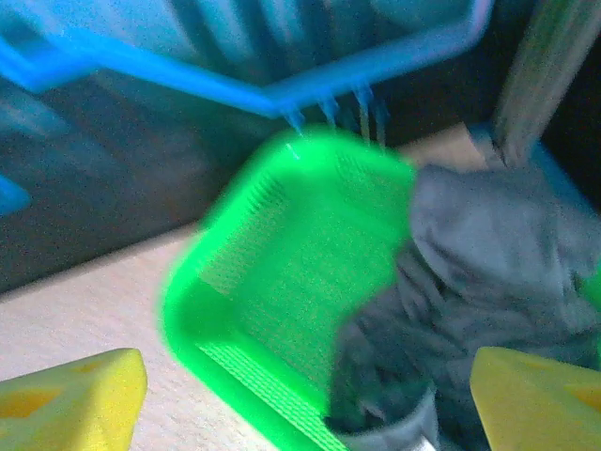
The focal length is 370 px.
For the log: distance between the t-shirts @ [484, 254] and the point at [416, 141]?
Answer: 207 mm
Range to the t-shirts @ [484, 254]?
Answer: 299 mm
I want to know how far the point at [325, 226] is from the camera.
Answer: 434 mm
